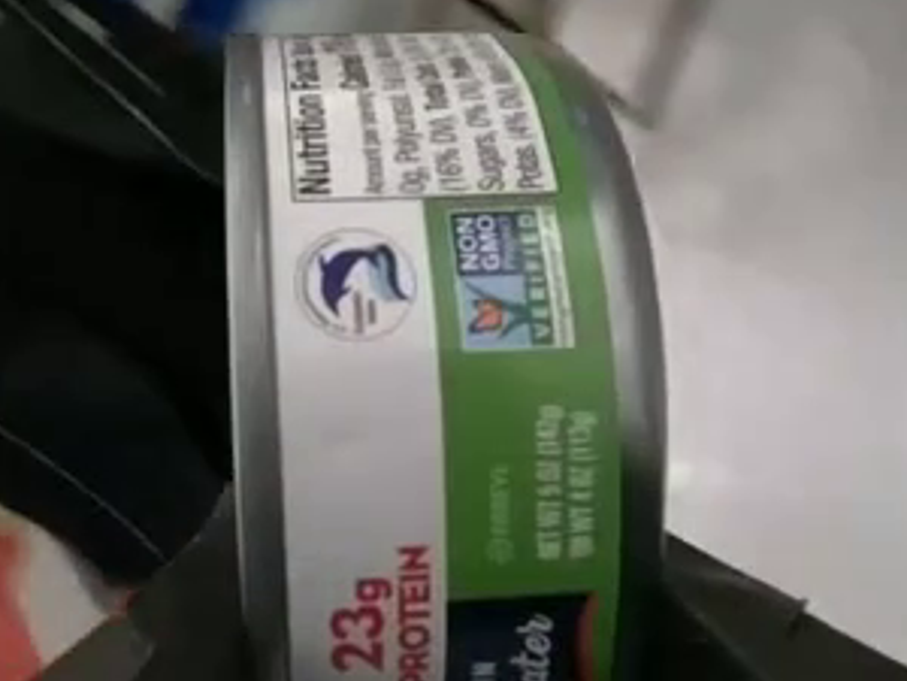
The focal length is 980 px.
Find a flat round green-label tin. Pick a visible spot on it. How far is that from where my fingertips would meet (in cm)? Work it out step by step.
Where the fingertips would meet: pixel (426, 534), depth ~ 10.9 cm
Flat round green-label tin: pixel (448, 422), depth ~ 7.4 cm
Forward = object depth - fingertip depth = 7.4 - 10.9 = -3.5 cm
Right of the fingertips ~ -0.2 cm
Down from the fingertips ~ -1.4 cm
Distance = sqrt(forward**2 + right**2 + down**2) = sqrt((-3.5)**2 + (-0.2)**2 + (-1.4)**2) = 3.8 cm
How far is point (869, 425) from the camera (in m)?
0.308
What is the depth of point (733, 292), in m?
0.371
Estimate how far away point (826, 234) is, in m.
0.346
